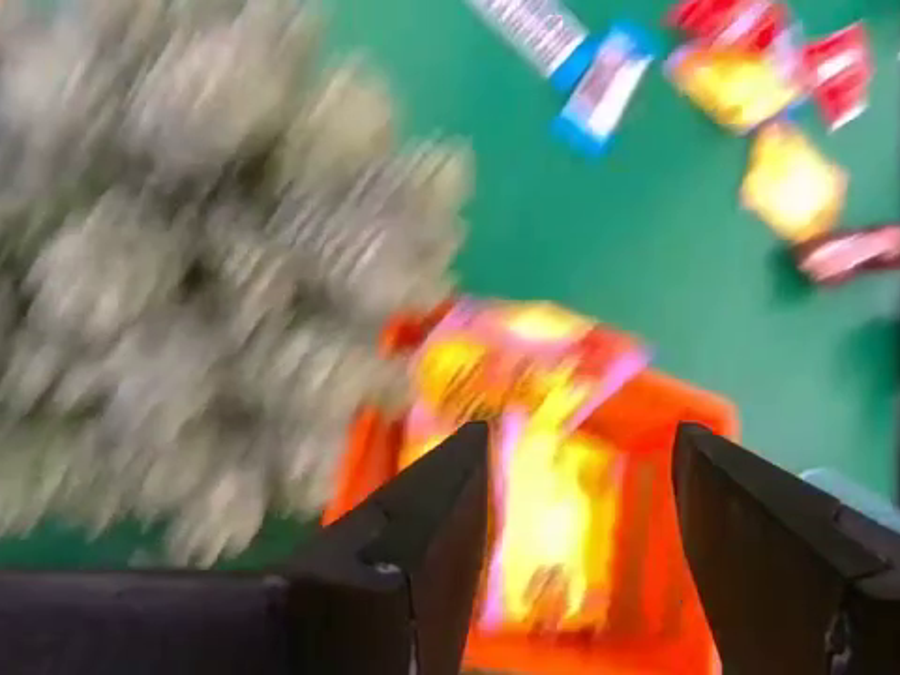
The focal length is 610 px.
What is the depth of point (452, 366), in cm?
22.5
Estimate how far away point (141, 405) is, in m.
0.11
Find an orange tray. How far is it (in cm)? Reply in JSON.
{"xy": [659, 644], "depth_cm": 23.9}
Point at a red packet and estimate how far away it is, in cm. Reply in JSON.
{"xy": [837, 62], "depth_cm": 48.8}
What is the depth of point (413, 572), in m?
0.06
